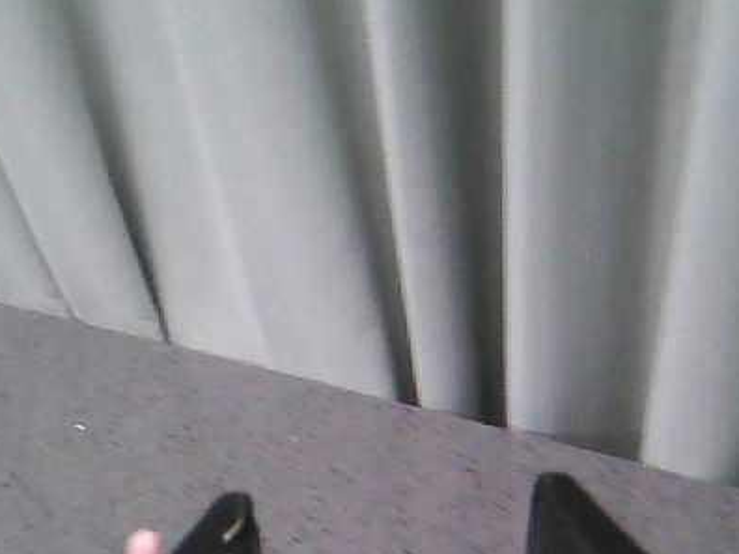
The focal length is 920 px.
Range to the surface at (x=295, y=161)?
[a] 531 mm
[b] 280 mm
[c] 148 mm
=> [a] 531 mm
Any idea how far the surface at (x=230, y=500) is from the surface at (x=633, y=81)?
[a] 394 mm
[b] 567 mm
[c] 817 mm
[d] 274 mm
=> [a] 394 mm
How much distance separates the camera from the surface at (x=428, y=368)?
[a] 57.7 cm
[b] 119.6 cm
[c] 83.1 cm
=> [a] 57.7 cm
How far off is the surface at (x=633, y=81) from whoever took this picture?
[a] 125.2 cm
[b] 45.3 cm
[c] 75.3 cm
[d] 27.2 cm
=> [b] 45.3 cm
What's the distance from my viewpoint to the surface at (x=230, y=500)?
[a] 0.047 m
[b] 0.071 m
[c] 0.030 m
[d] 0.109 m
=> [d] 0.109 m
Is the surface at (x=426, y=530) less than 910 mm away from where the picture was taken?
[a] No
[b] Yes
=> [b] Yes
